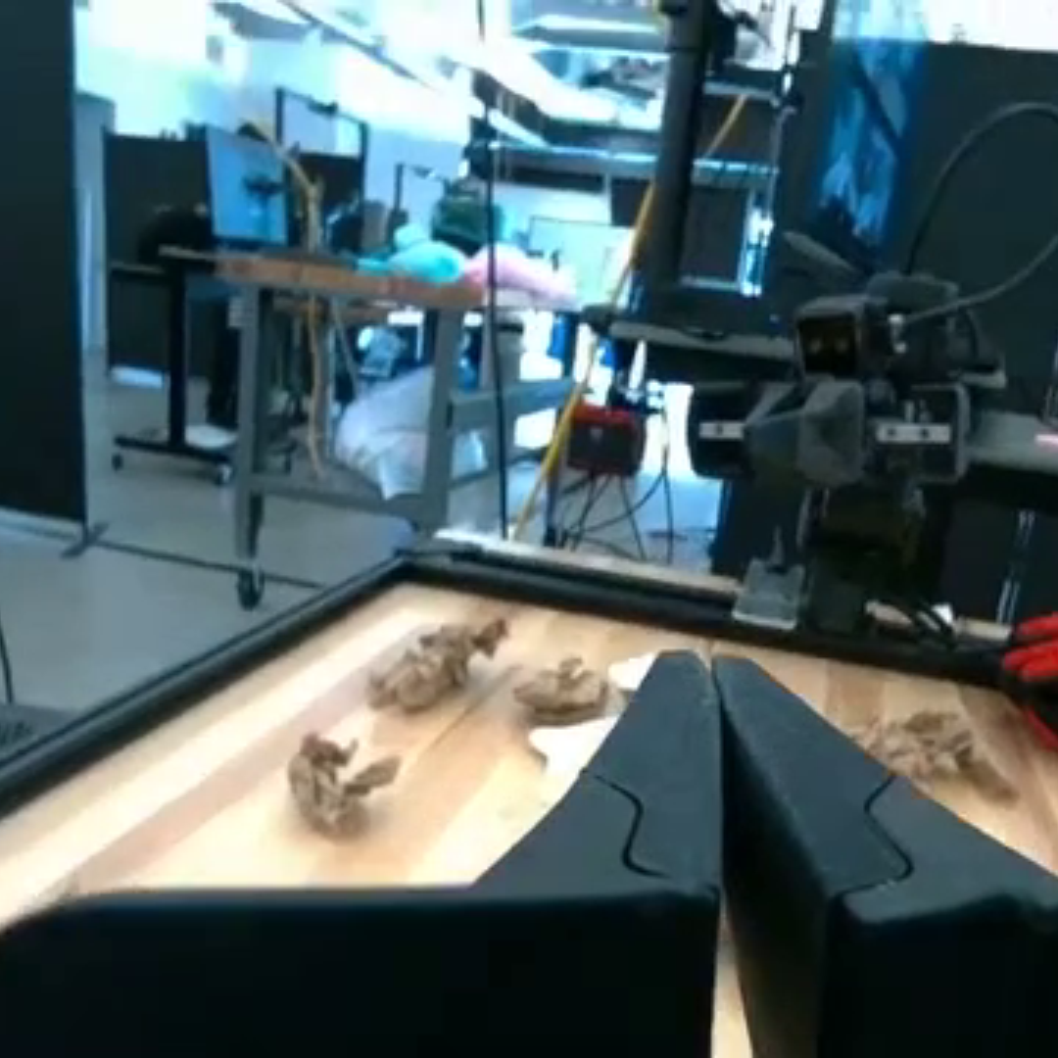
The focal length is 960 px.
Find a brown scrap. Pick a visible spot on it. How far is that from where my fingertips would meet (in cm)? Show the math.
Where the fingertips would meet: at (725, 705), depth: about 11.0 cm
Brown scrap: at (324, 792), depth: about 45.4 cm
Forward = object depth - fingertip depth = 45.4 - 11.0 = 34.4 cm
Right of the fingertips: about -15.9 cm
Down from the fingertips: about 10.2 cm
Distance = sqrt(forward^2 + right^2 + down^2) = sqrt(34.4^2 + (-15.9)^2 + 10.2^2) = 39.2 cm
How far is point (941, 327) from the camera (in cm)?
64.2
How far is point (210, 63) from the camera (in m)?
4.295
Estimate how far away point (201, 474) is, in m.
4.095
